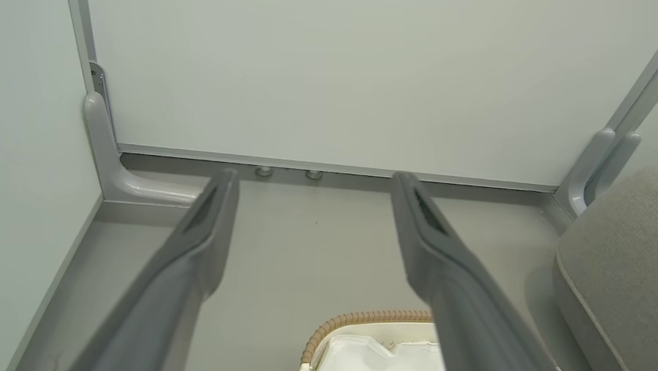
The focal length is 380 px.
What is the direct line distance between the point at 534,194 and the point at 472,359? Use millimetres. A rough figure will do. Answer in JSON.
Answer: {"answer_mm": 993}
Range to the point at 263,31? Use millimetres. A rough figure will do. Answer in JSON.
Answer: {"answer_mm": 579}
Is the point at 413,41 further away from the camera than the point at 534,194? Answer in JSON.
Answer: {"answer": false}
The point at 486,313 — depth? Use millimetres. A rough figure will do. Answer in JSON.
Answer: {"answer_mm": 70}
